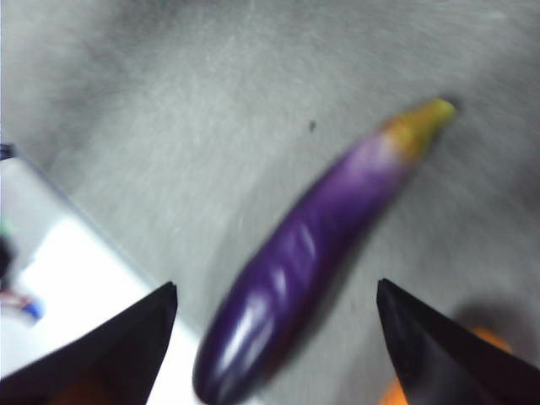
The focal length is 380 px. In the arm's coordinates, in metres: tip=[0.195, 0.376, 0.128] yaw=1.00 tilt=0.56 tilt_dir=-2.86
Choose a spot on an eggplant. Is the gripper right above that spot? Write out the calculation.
Eggplant: pixel (316, 254)
Where the gripper would land: (349, 255)
Error right in the picture ≈ -0.014 m
Error up in the picture ≈ 0.000 m
Picture right, in the arm's axes = (cos(yaw), sin(yaw)) = (cos(1.00), sin(1.00)) = (0.540, 0.841)
Picture up, in the arm's axes = (-sin(yaw), cos(yaw)) = (-0.841, 0.540)
Move = error right × picture right + error up × picture up = -0.014 × (0.540, 0.841) + 0.000 × (-0.841, 0.540) = (-0.008, -0.012) m
Goal = tip + move = (0.195, 0.376) + (-0.008, -0.012) = (0.187, 0.364) m
Length of the move = √((-0.008)² + (-0.012)²) = 0.014 m
Lined up (within 0.02 m)? 0.014 < 0.02, so yes
